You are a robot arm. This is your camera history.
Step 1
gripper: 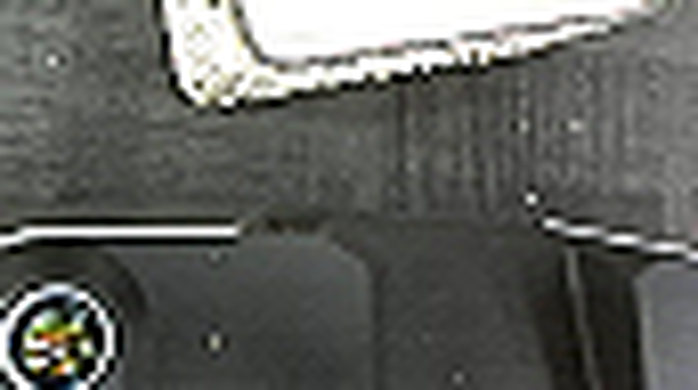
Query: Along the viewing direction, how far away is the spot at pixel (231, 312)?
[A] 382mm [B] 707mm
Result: [A] 382mm
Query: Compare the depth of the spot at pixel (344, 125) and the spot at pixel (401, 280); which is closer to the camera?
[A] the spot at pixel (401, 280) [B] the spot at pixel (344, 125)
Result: [A] the spot at pixel (401, 280)
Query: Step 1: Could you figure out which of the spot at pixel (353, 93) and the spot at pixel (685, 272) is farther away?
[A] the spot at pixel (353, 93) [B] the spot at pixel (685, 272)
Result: [A] the spot at pixel (353, 93)
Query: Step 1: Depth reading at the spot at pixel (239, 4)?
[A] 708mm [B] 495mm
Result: [B] 495mm
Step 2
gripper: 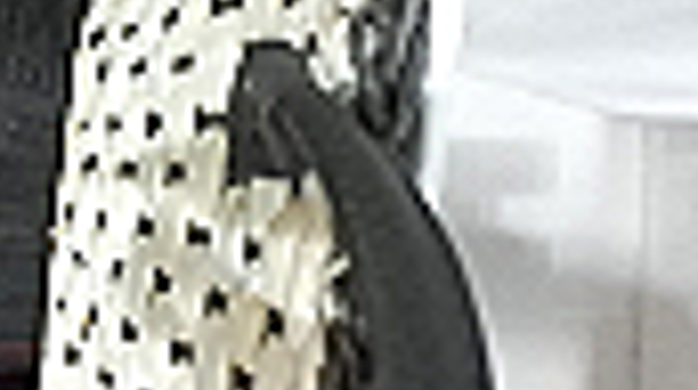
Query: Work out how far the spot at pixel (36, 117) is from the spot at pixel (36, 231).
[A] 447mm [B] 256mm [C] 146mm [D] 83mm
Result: [D] 83mm
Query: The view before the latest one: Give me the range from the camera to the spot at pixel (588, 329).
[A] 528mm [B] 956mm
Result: [A] 528mm
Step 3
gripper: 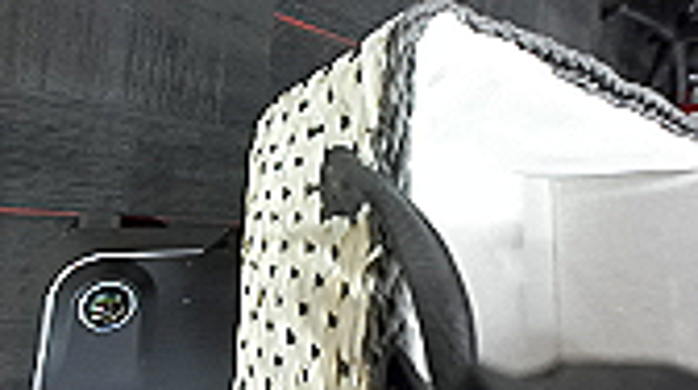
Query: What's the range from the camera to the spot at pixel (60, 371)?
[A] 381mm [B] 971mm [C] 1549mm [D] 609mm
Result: [A] 381mm
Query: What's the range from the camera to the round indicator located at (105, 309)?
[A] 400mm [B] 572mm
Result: [A] 400mm
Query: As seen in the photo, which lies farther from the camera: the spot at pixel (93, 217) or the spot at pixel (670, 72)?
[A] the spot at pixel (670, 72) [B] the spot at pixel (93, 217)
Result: [A] the spot at pixel (670, 72)
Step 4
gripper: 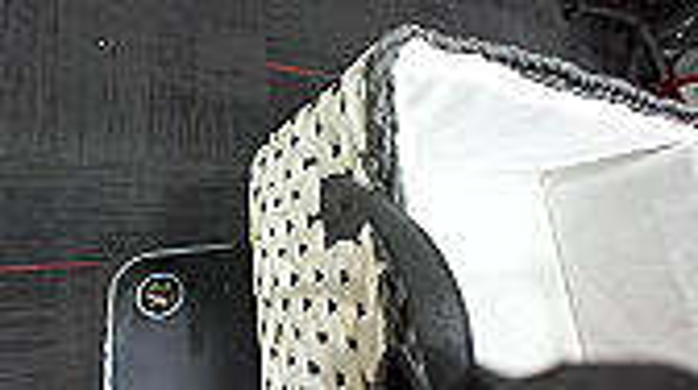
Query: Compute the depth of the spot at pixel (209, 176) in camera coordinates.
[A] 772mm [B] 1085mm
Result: [A] 772mm
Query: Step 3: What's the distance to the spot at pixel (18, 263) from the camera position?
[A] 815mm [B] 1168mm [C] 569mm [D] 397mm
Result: [C] 569mm
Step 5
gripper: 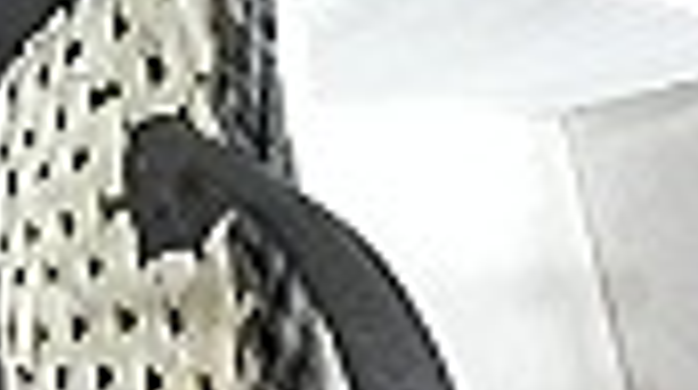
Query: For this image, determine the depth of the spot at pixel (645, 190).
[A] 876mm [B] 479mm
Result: [B] 479mm
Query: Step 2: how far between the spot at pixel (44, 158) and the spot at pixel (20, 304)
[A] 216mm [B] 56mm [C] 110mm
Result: [C] 110mm
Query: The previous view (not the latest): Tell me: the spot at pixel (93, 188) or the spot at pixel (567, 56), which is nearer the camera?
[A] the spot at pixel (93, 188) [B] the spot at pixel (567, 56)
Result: [A] the spot at pixel (93, 188)
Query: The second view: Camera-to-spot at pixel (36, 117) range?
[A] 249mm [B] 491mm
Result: [B] 491mm
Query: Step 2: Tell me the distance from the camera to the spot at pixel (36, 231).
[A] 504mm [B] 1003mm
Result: [A] 504mm
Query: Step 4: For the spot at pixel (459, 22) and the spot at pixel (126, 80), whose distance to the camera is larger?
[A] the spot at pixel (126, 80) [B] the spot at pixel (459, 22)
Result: [B] the spot at pixel (459, 22)
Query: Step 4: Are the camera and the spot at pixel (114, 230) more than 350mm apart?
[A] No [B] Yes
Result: [B] Yes
